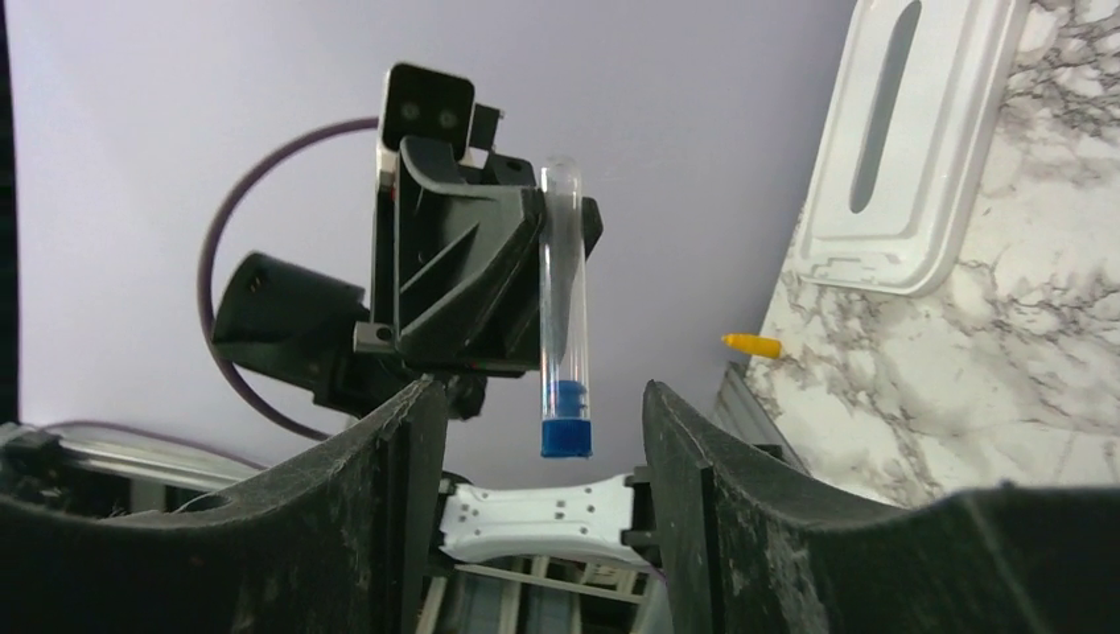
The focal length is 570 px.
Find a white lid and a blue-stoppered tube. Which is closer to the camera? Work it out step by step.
White lid: at (927, 49), depth ≈ 42.3 cm
Blue-stoppered tube: at (565, 396), depth ≈ 13.9 cm
Depths: 13.9 < 42.3
Closer: blue-stoppered tube
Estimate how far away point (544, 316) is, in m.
0.147
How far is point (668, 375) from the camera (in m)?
0.742
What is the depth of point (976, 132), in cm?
36.5
